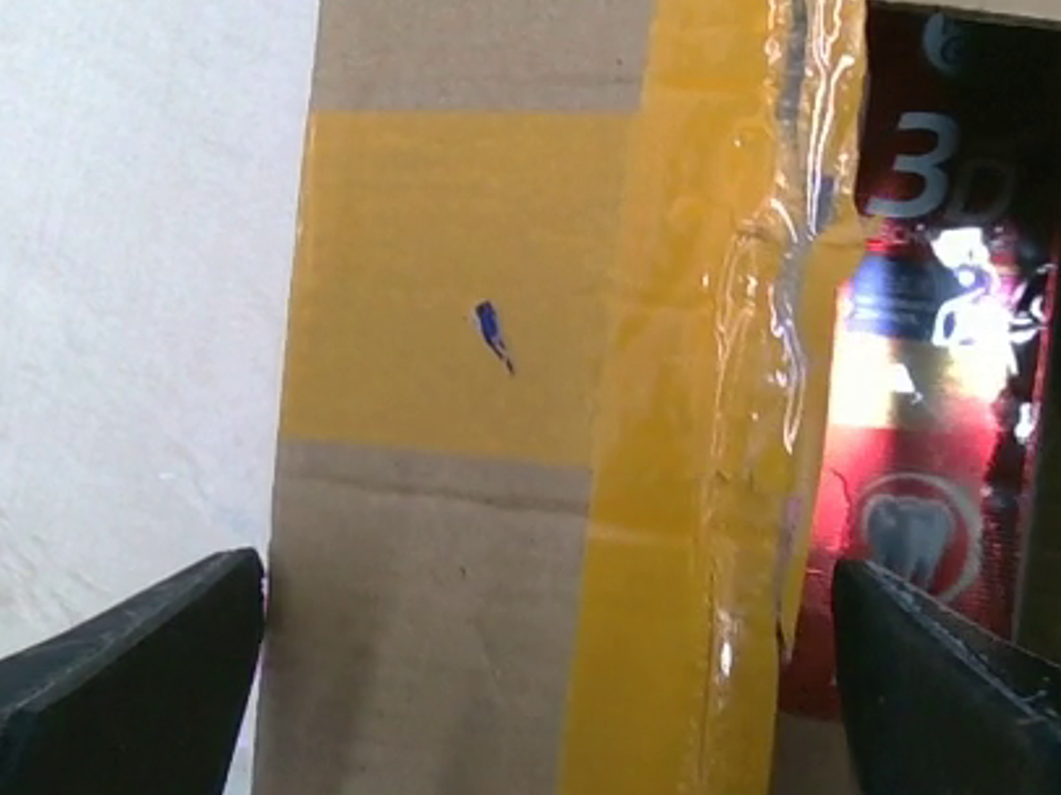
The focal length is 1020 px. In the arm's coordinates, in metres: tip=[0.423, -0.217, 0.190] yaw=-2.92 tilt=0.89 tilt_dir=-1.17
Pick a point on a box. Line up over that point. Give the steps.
Box: pixel (516, 723)
Spot straight below the gripper: (543, 579)
Error right in the picture ≈ -0.002 m
Error up in the picture ≈ -0.019 m
Picture right, in the arm's axes = (cos(yaw), sin(yaw)) = (cos(-2.92), sin(-2.92)) = (-0.976, -0.220)
Picture up, in the arm's axes = (-sin(yaw), cos(yaw)) = (0.220, -0.976)
Move = error right × picture right + error up × picture up = -0.002 × (-0.976, -0.220) + (-0.019) × (0.220, -0.976) = (-0.002, 0.019) m
Goal = tip + move = (0.423, -0.217) + (-0.002, 0.019) = (0.421, -0.198) m
Length of the move = √((-0.002)² + 0.019²) = 0.019 m
Lined up before the move (within 0.02 m)? 0.019 < 0.02, so yes
